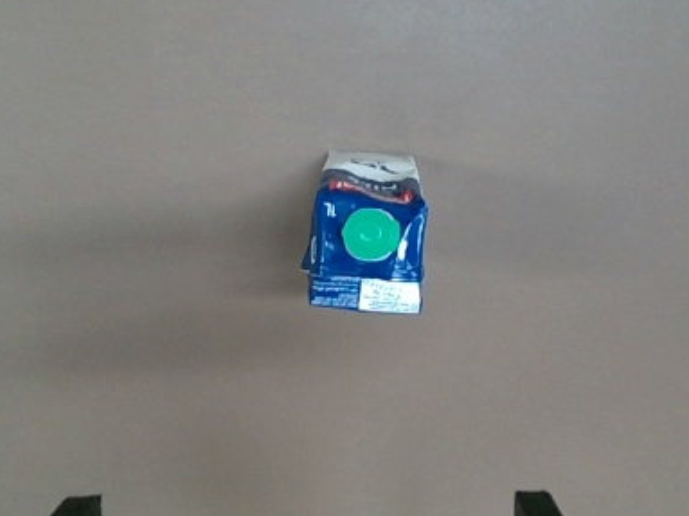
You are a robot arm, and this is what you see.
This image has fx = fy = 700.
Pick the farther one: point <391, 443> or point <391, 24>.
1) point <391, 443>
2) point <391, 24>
1
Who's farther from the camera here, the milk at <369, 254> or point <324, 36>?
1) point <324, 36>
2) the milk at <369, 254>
1
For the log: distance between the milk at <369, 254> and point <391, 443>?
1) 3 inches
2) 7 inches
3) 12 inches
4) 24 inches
3
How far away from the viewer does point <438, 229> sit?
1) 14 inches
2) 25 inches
2
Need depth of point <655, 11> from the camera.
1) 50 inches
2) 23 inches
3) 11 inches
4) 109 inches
2
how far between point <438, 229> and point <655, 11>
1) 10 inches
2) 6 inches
1
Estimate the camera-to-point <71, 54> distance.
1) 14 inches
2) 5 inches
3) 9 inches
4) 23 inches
4
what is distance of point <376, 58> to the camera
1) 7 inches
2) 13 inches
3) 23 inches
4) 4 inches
3
